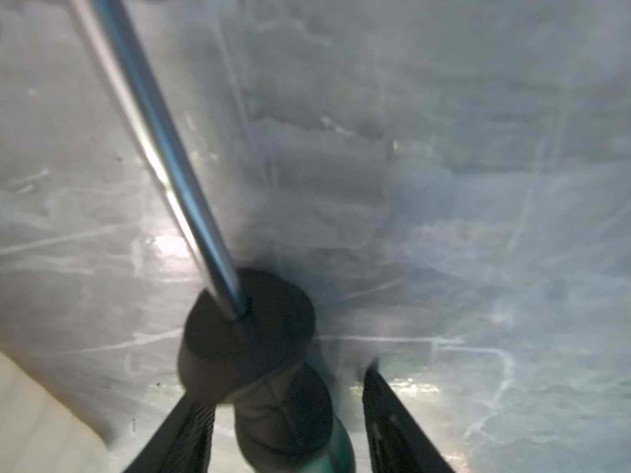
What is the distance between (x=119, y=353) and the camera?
8.5cm

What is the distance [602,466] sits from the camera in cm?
14.6

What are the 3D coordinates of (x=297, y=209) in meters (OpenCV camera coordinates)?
(-0.004, -0.005, 0.059)

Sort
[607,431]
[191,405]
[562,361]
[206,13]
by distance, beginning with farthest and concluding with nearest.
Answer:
[607,431], [562,361], [191,405], [206,13]

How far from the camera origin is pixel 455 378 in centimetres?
9.8

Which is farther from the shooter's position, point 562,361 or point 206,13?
point 562,361

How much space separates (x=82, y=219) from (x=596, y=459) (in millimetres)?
226

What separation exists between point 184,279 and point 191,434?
0.037m

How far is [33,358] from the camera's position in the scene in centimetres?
8.5

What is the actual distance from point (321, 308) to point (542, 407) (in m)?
0.100

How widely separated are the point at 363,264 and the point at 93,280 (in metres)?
0.069

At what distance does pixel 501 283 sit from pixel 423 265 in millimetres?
22

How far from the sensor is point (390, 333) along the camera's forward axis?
0.274ft

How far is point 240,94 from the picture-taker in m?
0.046

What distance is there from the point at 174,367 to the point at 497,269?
0.100m

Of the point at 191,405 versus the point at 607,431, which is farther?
the point at 607,431

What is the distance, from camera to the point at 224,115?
0.048 metres

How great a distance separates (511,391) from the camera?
104mm

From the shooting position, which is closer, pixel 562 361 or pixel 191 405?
pixel 191 405

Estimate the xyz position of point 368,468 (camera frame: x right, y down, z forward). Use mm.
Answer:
(15, 64, 83)

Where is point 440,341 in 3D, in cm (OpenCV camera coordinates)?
(3.7, 3.0, 8.6)

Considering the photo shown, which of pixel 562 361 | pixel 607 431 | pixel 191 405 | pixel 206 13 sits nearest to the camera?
pixel 206 13

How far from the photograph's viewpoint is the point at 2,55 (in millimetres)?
40
